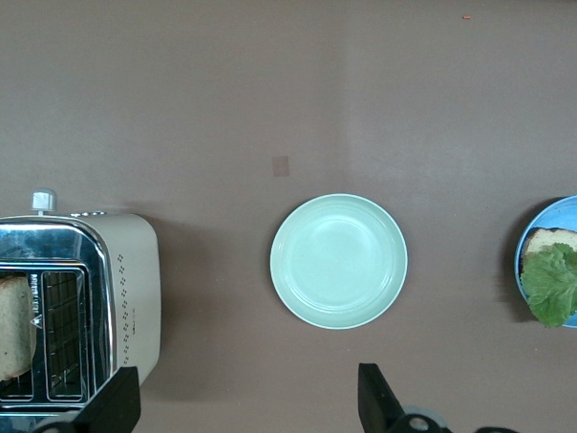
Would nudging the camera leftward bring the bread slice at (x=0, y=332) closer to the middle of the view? Yes
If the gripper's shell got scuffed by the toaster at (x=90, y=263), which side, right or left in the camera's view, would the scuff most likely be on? Left
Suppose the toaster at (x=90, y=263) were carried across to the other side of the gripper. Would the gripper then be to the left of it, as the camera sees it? Yes
